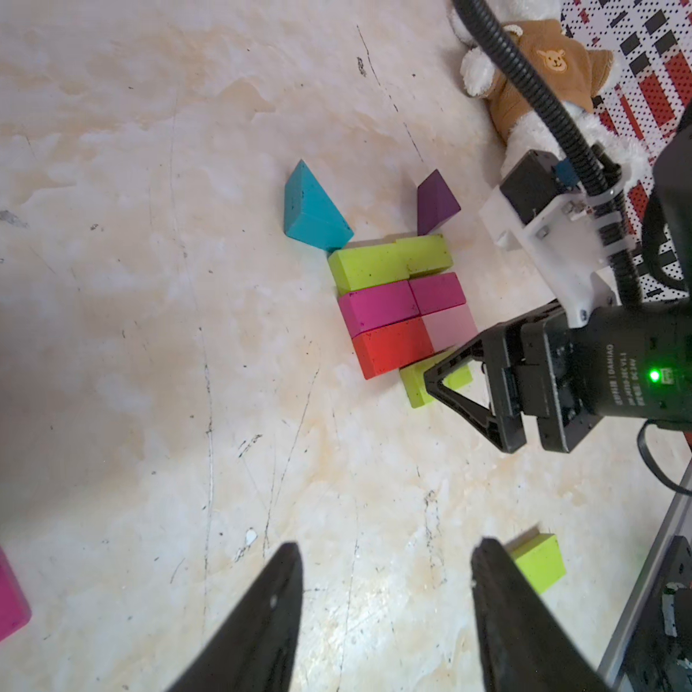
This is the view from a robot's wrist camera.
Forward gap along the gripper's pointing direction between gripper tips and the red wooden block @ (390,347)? 18.5 cm or so.
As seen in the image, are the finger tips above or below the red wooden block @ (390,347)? In the image, the finger tips are below the red wooden block @ (390,347).
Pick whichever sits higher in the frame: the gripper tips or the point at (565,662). The gripper tips are higher in the frame.
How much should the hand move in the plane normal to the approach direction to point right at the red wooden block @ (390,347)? The alignment correction needed for the red wooden block @ (390,347) in the gripper's own frame is 0.2 cm to the right and 4.1 cm down.
